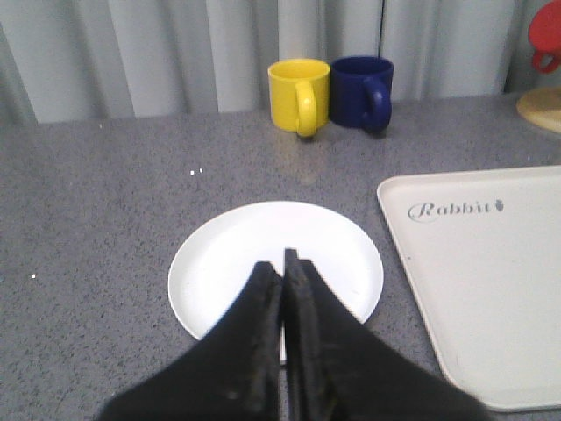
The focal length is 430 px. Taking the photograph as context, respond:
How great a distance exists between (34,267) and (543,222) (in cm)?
49.7

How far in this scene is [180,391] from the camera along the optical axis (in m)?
0.060

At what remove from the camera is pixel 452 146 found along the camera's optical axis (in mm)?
563

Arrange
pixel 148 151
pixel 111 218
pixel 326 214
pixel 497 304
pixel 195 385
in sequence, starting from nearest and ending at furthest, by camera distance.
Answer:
pixel 195 385, pixel 497 304, pixel 326 214, pixel 111 218, pixel 148 151

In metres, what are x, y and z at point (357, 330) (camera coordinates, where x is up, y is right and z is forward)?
(-0.026, 0.014, 0.081)

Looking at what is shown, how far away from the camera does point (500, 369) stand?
0.997 feet

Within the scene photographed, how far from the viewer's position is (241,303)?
95 millimetres

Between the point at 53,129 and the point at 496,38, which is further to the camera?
the point at 53,129

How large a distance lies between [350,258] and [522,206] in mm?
195

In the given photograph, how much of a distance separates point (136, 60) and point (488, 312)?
0.571 meters

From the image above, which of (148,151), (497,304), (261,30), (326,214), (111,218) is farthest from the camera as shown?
(261,30)

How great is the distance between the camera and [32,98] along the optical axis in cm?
67.6

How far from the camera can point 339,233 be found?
0.418 meters

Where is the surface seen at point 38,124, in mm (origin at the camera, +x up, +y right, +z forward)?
(108, -393, 700)

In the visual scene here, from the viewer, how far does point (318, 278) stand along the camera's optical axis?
0.107 metres

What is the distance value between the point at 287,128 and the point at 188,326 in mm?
364

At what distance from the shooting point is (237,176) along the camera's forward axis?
53.4cm

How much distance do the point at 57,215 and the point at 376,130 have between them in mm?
411

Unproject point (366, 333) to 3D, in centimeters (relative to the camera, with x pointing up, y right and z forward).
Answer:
(-2.7, 1.6, 8.0)

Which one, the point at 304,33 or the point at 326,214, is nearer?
the point at 326,214

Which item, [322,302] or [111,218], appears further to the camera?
[111,218]

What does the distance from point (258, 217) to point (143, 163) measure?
213 mm

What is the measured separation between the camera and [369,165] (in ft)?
1.761
